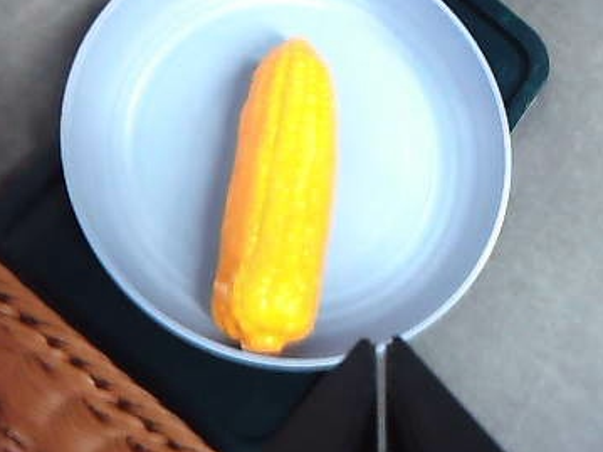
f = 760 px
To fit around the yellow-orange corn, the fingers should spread 1.7 inches.
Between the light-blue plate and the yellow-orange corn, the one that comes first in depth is the yellow-orange corn.
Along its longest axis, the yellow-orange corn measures 5.4 inches.
